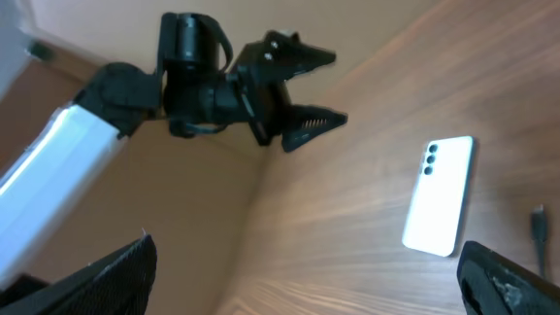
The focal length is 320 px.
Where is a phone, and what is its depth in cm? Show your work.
Position in the image: (432, 224)
Edges: (426, 252), (450, 138)
Apparent size = √((450 - 426)² + (252 - 138)²) = 116 px
Real size ≈ 14.8 cm
Distance = focal length × real size / apparent size = 320 × 14.8 / 116 = 40.8 cm
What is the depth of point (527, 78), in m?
0.357
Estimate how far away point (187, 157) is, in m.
1.002
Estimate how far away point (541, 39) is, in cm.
36.4
